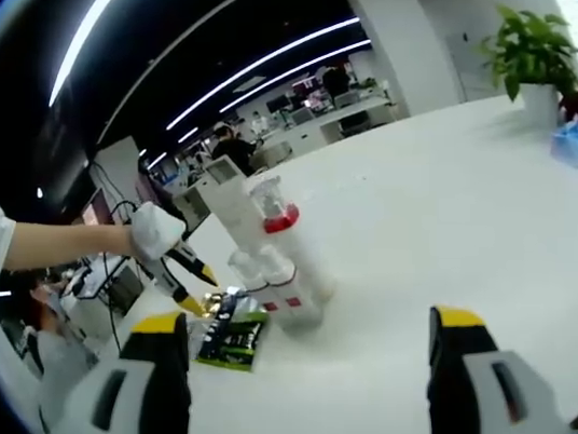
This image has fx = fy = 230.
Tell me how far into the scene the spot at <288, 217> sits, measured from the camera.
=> 23.9 cm.
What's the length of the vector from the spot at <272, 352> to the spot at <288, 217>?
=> 16.7 cm.
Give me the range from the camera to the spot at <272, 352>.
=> 24.2 cm.
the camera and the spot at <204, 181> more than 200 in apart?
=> Nope.
